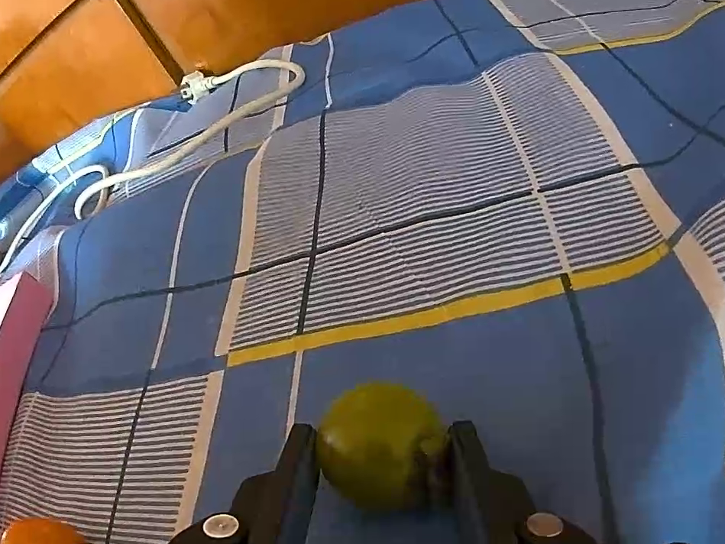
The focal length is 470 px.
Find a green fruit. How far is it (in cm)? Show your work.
Pixel: (380, 448)
Endpoints: (316, 446), (446, 446)
Size in the image = 446 - 316 = 130 px
Real size ≈ 3.1 cm
Depth = focal length · real size / size in the image = 470 · 3.1 / 130 = 11.2 cm
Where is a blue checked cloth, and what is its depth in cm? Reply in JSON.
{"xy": [678, 228], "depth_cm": 13.1}
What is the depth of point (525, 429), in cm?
11.7
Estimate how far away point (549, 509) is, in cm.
9.9
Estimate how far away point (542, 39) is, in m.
0.235
